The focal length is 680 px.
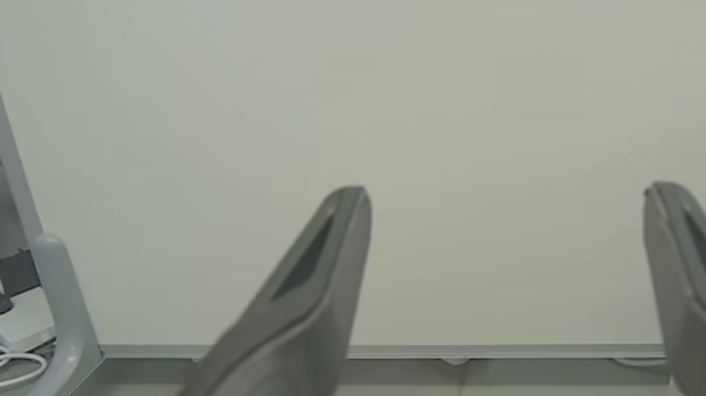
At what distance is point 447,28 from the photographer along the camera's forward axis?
0.676 metres

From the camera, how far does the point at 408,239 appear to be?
807mm

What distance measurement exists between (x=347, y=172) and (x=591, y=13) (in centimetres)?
31.4

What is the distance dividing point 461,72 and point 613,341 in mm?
386

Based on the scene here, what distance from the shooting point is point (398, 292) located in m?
0.844

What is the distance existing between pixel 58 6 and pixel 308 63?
0.882 feet

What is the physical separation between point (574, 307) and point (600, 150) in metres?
0.207

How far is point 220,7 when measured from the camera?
0.721m

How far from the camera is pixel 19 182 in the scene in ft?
2.873

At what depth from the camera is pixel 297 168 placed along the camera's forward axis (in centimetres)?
79.2

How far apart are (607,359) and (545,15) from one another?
471 millimetres

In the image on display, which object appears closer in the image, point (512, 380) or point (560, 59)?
point (560, 59)

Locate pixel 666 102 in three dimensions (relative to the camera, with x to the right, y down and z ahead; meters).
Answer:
(0.325, -0.095, 0.661)

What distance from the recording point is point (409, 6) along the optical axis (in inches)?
26.54

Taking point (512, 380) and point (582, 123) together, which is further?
point (512, 380)

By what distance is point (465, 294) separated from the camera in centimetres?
82.6

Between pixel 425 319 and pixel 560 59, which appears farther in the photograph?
pixel 425 319

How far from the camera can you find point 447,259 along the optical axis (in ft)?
2.652

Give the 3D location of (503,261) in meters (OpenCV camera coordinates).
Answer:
(0.173, 0.076, 0.795)

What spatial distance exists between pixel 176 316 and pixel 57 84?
0.315m

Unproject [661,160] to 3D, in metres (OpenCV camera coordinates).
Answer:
(0.329, -0.036, 0.691)
